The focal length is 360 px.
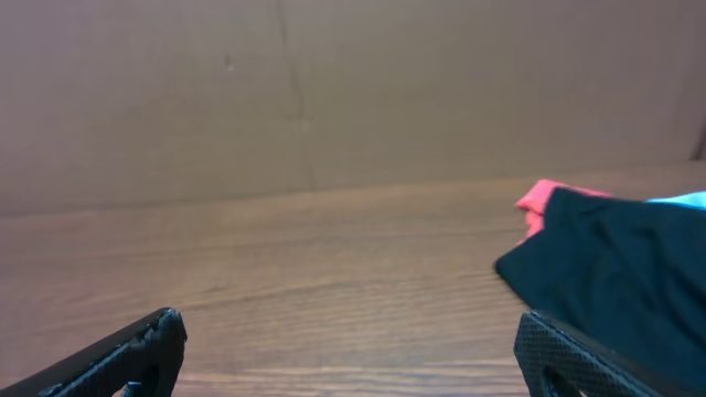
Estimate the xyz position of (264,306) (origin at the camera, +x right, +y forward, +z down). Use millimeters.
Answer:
(-101, 422, 129)

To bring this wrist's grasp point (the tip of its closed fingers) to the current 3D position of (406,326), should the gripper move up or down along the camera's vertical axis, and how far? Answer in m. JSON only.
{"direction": "down", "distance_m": 0.100}

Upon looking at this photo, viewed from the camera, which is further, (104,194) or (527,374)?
(104,194)

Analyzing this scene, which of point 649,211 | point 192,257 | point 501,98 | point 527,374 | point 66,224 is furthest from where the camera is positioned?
point 66,224

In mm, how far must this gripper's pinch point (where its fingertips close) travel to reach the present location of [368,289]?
341

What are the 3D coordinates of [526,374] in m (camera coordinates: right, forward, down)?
(0.045, 0.091, 0.045)

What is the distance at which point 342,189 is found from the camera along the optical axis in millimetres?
669

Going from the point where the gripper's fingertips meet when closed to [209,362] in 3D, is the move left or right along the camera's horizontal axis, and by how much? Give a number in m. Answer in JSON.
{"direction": "left", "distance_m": 0.142}

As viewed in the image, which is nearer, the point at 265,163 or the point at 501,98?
the point at 501,98

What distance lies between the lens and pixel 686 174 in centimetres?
57.5

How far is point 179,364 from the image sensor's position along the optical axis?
0.094 meters

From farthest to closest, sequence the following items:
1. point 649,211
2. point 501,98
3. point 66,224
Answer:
point 66,224 > point 501,98 > point 649,211

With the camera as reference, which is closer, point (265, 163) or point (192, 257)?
point (192, 257)

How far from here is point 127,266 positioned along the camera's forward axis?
0.526m

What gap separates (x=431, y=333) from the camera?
14.22 inches

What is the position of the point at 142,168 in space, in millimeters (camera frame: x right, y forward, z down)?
(-388, 668, -54)

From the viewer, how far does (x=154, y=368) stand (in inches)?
3.24

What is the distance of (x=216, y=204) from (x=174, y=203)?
0.304 ft

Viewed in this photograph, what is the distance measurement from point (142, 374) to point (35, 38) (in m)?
0.725

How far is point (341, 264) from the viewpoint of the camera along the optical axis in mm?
475

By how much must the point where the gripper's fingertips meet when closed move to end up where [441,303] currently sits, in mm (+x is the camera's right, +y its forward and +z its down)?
(102, 299, 83)

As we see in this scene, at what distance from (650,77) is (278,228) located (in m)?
0.628

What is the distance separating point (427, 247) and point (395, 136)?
21.8 centimetres

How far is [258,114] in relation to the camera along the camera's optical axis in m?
0.608

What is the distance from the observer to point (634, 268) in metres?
0.366

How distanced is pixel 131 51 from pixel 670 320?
2.509 ft

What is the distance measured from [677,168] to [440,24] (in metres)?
0.469
